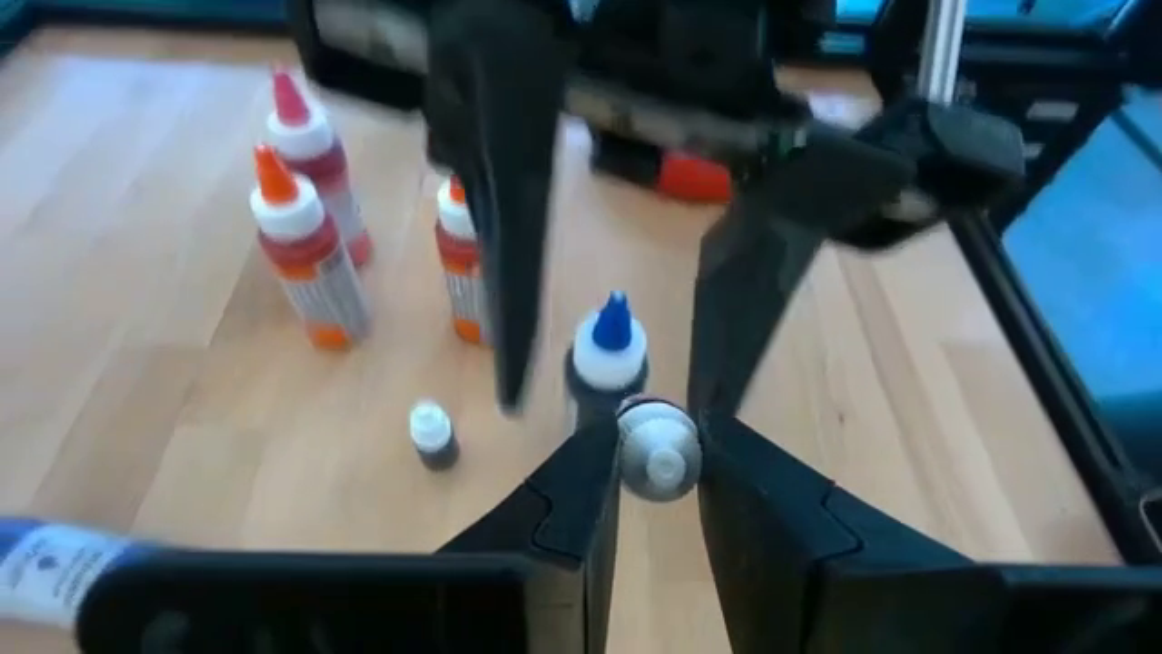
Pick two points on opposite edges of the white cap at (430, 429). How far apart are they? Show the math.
Real span ≈ 2.5 cm
Edges: (430, 400), (430, 453)
Span in the image = 453 − 400 = 53 px
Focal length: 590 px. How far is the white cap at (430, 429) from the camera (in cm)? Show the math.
Depth = focal length × real span ÷ span in the image = 590 × 2.5 ÷ 53 = 27.8 cm
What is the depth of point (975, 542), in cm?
28.6
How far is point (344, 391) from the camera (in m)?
0.312
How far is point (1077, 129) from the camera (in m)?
0.585
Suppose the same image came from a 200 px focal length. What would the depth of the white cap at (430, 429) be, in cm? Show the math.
Depth = focal length × real span ÷ span in the image = 200 × 2.5 ÷ 53 = 9.4 cm
